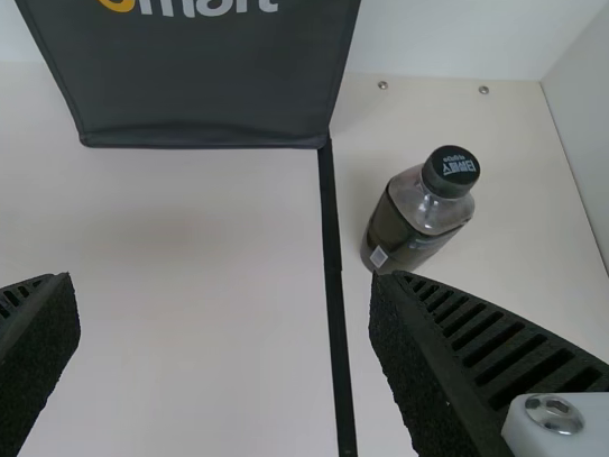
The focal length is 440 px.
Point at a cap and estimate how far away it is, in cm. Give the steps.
Location: (450, 172)
Opposite edges: (434, 193), (466, 150)
Size in pixels = √((466 - 434)² + (193 - 150)²) = 54 px
Physical size ≈ 4.2 cm
Depth = focal length · physical size / size in pixels = 440 · 4.2 / 54 = 34.2 cm
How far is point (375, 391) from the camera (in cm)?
42.3
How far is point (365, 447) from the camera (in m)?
0.401
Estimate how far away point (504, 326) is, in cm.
8.5
